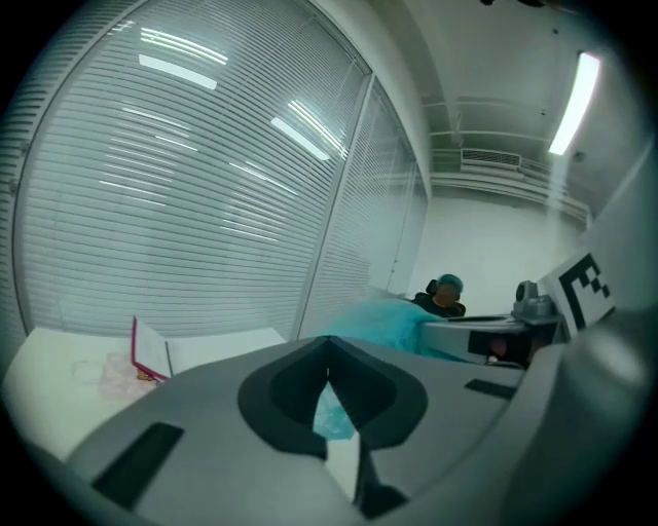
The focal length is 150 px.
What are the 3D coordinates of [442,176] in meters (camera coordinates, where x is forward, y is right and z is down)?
(1.865, 1.751, -1.316)

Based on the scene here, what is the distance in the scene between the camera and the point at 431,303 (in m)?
1.215

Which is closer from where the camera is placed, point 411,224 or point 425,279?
point 411,224

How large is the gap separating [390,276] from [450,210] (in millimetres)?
1825

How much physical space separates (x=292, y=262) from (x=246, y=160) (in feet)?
1.289

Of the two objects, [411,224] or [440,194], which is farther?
[440,194]

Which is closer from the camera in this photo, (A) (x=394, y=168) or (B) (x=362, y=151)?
(B) (x=362, y=151)

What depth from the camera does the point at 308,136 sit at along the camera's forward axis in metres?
0.491

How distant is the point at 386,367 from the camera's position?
6.2cm

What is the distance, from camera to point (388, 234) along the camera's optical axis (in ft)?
3.994

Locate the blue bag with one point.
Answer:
(380,327)

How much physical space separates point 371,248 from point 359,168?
522 millimetres

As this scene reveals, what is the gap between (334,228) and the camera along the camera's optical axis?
2.389 ft

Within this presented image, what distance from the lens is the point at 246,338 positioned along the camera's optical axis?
1.399 ft

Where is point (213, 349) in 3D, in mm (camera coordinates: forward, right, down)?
(320, -302, 232)

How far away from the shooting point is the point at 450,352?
0.321 feet

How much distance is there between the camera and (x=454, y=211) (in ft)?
6.735

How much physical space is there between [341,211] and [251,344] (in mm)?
666
